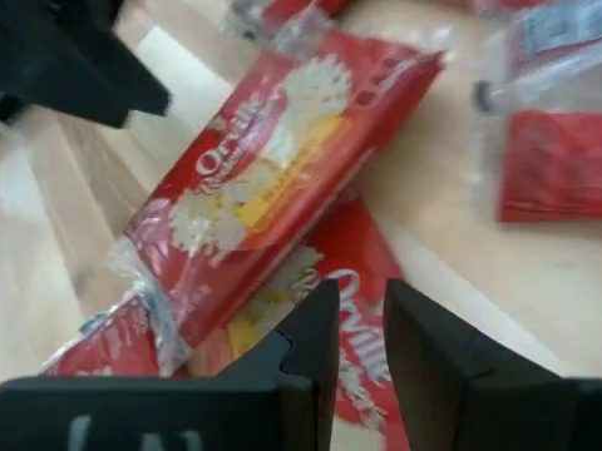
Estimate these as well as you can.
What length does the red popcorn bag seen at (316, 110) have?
13.6 centimetres

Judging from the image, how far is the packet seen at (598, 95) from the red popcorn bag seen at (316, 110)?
11.3 centimetres

